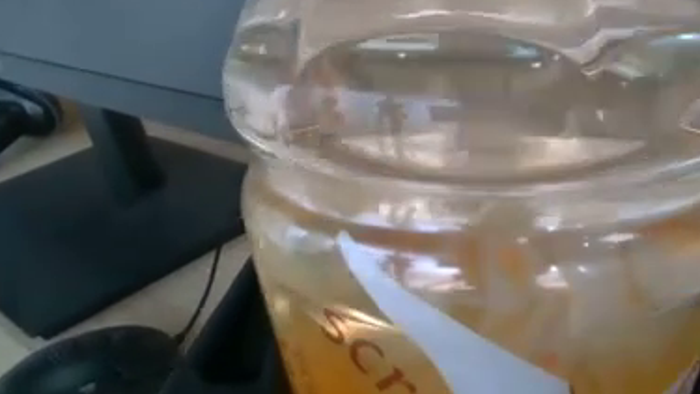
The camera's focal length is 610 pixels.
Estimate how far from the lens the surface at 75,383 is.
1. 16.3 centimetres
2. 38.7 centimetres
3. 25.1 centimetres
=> 3
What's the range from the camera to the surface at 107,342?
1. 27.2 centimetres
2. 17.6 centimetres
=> 1
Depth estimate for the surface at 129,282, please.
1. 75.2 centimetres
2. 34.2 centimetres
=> 2
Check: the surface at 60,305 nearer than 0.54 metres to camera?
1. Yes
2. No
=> 1
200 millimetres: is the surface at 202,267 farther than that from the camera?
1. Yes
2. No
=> 1
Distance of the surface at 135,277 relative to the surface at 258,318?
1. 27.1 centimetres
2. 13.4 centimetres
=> 1
